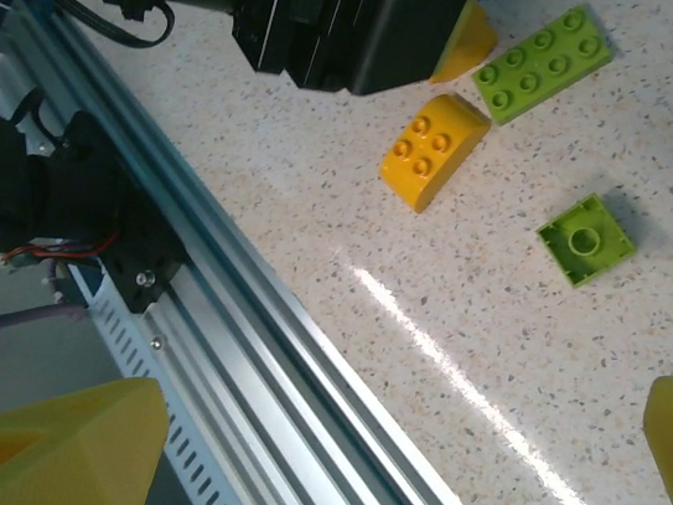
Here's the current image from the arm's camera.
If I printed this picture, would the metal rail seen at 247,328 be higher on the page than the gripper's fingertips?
Yes.
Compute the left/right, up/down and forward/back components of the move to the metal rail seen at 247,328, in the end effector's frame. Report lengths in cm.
Go 10.6 cm to the left, 14.2 cm down and 19.9 cm forward.
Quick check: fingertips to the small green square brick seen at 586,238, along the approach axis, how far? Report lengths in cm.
Roughly 12.5 cm ahead of the tips.
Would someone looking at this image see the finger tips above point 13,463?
Yes.
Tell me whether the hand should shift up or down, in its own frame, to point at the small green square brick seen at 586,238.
It's down in the gripper's frame.
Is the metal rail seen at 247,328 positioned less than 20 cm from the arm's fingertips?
no
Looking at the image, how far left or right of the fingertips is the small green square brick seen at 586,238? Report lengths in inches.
Looks like 3.3 in to the right.
